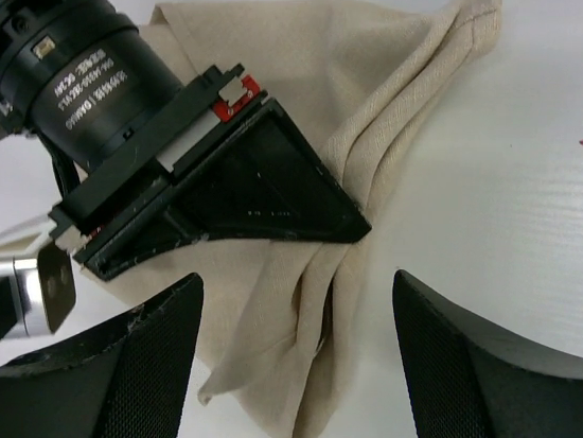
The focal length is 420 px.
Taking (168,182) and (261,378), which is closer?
(168,182)

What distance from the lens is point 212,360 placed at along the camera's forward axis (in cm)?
25.3

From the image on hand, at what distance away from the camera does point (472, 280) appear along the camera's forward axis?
0.620ft

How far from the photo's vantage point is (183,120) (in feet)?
0.50

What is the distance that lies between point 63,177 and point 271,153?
0.09 m

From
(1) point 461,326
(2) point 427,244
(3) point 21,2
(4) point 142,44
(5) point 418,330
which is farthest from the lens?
(2) point 427,244

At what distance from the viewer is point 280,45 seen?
0.846 feet

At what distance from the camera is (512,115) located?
0.19 meters

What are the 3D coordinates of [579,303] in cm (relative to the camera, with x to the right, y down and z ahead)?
(11.9, 3.5, 16.7)

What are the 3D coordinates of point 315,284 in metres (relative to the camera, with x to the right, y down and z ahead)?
(0.012, 0.033, 0.206)

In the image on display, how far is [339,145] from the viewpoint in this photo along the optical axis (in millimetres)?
198

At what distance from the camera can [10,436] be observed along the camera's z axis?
2.22 inches

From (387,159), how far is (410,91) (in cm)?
3.4

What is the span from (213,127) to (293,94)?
0.10 metres

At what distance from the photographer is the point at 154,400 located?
0.332 ft

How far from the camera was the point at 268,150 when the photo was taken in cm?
17.4

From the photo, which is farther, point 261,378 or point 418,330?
point 261,378

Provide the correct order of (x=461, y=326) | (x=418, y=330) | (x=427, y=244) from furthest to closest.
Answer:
(x=427, y=244) > (x=418, y=330) > (x=461, y=326)

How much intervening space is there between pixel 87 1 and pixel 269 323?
0.510ft

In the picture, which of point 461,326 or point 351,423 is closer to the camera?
point 461,326

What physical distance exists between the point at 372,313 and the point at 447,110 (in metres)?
0.11

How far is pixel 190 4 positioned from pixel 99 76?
0.17 meters

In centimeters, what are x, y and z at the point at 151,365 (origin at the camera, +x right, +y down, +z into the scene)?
(-3.4, 3.5, 9.9)
